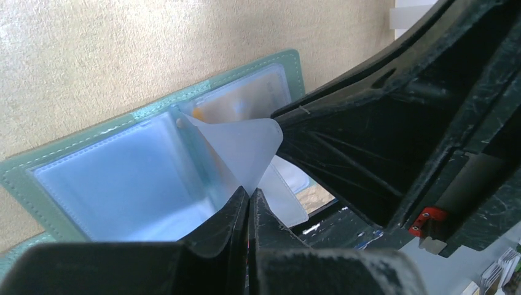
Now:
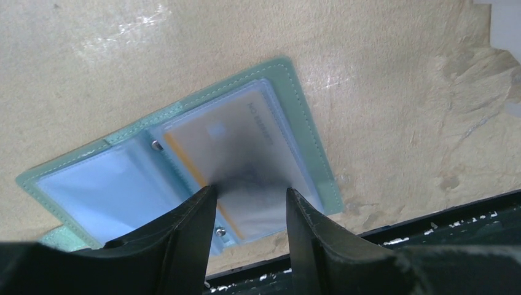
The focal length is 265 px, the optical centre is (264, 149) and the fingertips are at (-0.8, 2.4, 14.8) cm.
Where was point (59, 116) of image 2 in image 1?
[76, 88]
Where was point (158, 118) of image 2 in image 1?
[186, 95]
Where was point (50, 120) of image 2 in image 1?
[63, 93]
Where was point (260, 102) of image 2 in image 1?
[276, 81]
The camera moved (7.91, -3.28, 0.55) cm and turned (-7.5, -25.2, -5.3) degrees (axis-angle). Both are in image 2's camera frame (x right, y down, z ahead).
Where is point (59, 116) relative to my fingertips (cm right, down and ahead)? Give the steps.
Match in image 1: (76, 88)
Lens distortion: small
With the camera's turn undone = (76, 88) rotated by (7.5, 25.2, 5.3) degrees = (219, 54)
Disparity in x = 219 - 59 = 160 px
Pixels from centre = 219 - 264 = -45 px
Depth = (focal length * move right - pixels from centre * move ahead) / disparity = (265 * 7.91 - (-45) * 0.55) / 160 = (2096.15 - (-24.75)) / 160 = 2120.9 / 160 = 13.3 cm
Right of the camera ~ -10.5 cm
Down from the camera ~ -1.7 cm
Offset = (right, down, depth) - fingertips = (-10.5, -1.7, 13.3) - (-0.8, 2.4, 14.8) = (-9.7, -4.1, -1.5) cm
Would closing now pinch that exact spot? no
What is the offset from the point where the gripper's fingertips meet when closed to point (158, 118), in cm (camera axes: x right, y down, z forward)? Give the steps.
Match in image 1: (186, 95)
Lens distortion: small
With the camera's turn undone = (186, 95) rotated by (7.5, 25.2, 5.3) degrees = (311, 57)
Disparity in x = 311 - 158 = 153 px
Pixels from centre = 311 - 264 = 47 px
Depth = (focal length * move right - pixels from centre * move ahead) / disparity = (265 * 7.91 - 47 * 0.55) / 153 = (2096.15 - 25.85) / 153 = 2070.3 / 153 = 13.5 cm
Right of the camera = (x - centre x) * depth / focal length = (158 - 264) * 13.5 / 265 = -5.4 cm
Down from the camera = (y - centre y) * depth / focal length = (118 - 149) * 13.5 / 265 = -1.6 cm
Offset = (right, down, depth) - fingertips = (-5.4, -1.6, 13.5) - (-0.8, 2.4, 14.8) = (-4.6, -4.0, -1.3) cm
Would closing now pinch that exact spot? no
